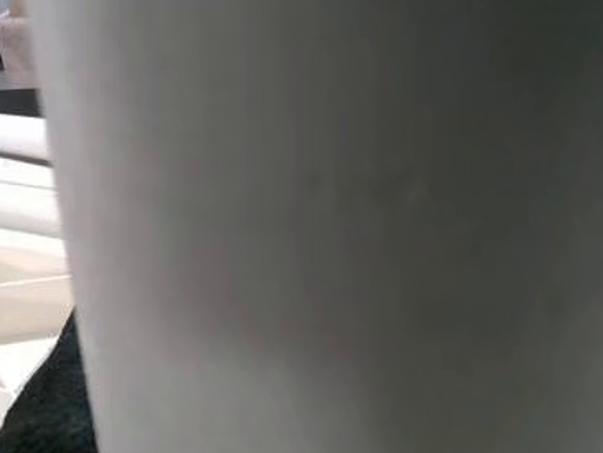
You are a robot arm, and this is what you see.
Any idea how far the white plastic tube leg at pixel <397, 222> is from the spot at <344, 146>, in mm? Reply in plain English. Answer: Straight-line distance, the white plastic tube leg at pixel <397, 222> to the spot at <344, 146>: 8 millimeters.
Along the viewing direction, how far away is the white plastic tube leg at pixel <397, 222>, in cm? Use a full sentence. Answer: The range from the camera to the white plastic tube leg at pixel <397, 222> is 5.6 centimeters.
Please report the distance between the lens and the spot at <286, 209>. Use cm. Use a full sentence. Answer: From the viewpoint of this photo, the spot at <286, 209> is 5.6 centimeters away.
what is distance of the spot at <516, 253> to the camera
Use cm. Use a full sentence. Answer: Looking through the camera, the spot at <516, 253> is about 5.7 centimeters away.
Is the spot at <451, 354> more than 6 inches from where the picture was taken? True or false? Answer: False
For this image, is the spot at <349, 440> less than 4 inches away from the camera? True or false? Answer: True
